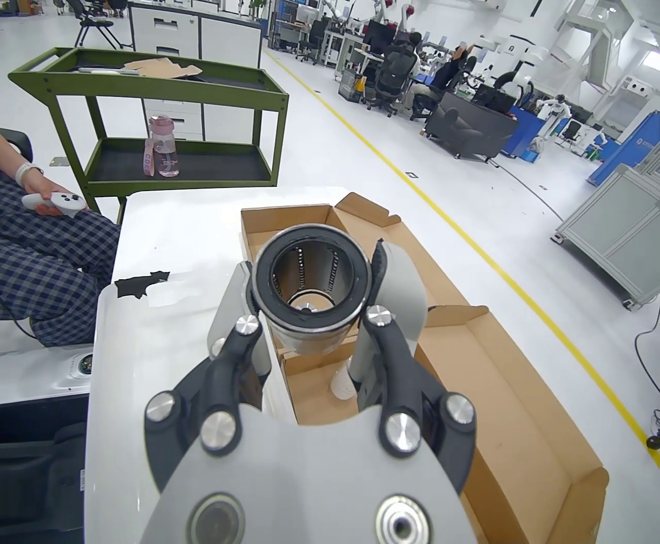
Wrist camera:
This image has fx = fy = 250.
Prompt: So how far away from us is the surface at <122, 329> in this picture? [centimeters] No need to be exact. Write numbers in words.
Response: thirty-eight centimetres

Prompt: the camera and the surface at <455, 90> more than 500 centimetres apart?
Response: no

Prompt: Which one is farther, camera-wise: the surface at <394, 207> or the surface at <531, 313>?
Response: the surface at <394, 207>

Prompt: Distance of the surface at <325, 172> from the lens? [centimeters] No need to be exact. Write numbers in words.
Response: two hundred fifteen centimetres

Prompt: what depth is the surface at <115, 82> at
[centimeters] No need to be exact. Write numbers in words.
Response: sixty-one centimetres

